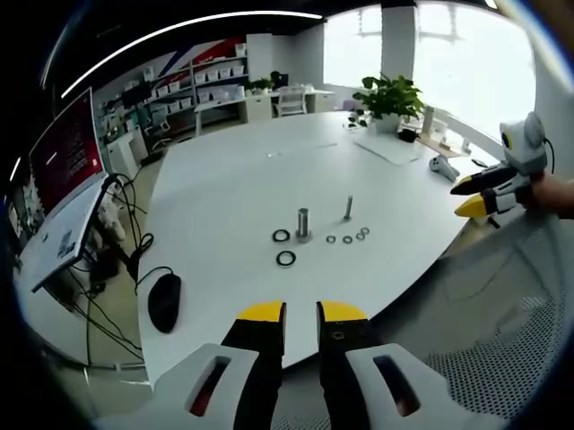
What's the depth to the thin stud near (348, 208), in m? Number only.
=> 0.389
Need depth of the potted plant near (390, 97) from the camera. Give it in m. Number only.
=> 0.779
Estimate the camera's range to pixel (334, 73). Give it in m. Number only.
=> 3.287
Give me the depth of the thick stud near (303, 222). Give it in m. Number only.
=> 0.341
Find the distance between the white table near (223, 179) and the camera. Give it in m. Number only.
=> 0.557
